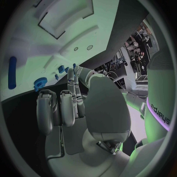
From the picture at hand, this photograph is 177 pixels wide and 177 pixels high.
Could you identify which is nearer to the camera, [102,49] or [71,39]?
[71,39]

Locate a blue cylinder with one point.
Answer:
(11,72)

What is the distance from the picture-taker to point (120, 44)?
0.211 meters

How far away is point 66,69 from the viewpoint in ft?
0.647

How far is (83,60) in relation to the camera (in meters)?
0.227

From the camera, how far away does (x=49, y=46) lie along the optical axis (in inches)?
2.87

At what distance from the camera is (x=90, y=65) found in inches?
15.83

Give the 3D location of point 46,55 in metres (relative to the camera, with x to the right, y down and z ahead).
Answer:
(-0.099, -0.064, 0.087)

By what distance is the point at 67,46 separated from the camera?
100 millimetres

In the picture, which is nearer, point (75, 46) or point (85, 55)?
point (75, 46)

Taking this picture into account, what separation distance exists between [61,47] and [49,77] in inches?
6.12

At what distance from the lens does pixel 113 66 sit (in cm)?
132.1

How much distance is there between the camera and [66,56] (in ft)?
0.434

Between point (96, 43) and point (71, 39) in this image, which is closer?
point (71, 39)

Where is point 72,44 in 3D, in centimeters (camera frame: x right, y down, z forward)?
(-3.5, -8.6, 9.9)

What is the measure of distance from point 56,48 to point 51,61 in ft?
0.126

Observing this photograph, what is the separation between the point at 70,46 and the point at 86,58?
134 mm

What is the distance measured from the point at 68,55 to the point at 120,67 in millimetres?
1564
